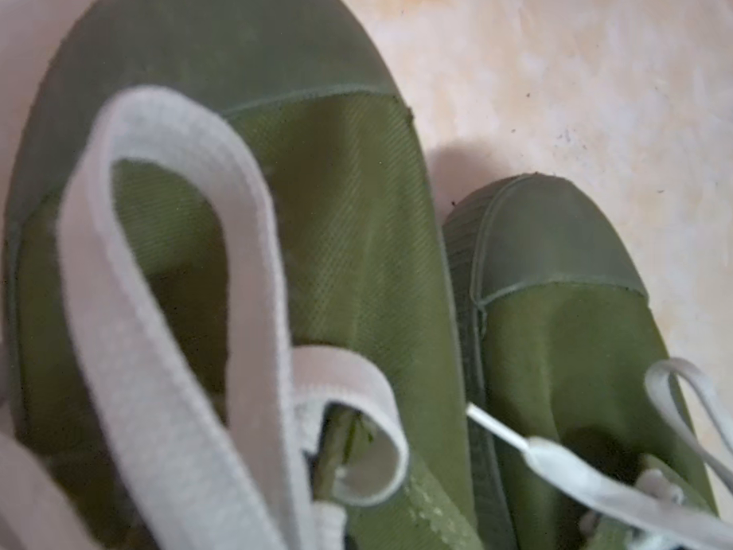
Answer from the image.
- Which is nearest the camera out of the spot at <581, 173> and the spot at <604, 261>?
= spot at <604, 261>
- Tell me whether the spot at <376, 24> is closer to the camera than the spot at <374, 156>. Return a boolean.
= False
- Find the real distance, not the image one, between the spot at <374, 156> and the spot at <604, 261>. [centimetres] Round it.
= 11
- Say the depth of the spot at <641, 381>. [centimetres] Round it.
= 18
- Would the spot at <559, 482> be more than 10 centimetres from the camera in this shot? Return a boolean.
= True
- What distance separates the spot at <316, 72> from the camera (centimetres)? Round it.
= 11
